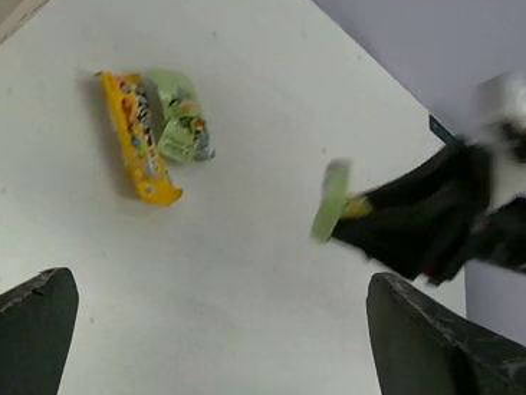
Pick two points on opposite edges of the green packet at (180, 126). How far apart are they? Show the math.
Actual span ≈ 8.9 cm
Endpoints: (170, 71), (188, 163)
Span in pixels = √((188 - 170)² + (163 - 71)²) = 94 px
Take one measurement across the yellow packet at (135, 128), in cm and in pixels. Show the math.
Actual span ≈ 11.8 cm
Endpoints: (117, 76), (163, 206)
Span in pixels = √((163 - 117)² + (206 - 76)²) = 138 px
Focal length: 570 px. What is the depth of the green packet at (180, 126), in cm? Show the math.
Depth = focal length · actual span / span in pixels = 570 · 8.9 / 94 = 54.0 cm
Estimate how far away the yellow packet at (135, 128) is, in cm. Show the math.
Depth = focal length · actual span / span in pixels = 570 · 11.8 / 138 = 48.7 cm
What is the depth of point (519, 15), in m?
0.77
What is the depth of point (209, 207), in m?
0.57
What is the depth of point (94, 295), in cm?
45.8
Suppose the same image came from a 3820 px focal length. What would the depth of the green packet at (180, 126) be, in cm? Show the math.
Depth = focal length · actual span / span in pixels = 3820 · 8.9 / 94 = 361.7 cm
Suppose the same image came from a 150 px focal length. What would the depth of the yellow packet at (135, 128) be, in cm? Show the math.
Depth = focal length · actual span / span in pixels = 150 · 11.8 / 138 = 12.8 cm
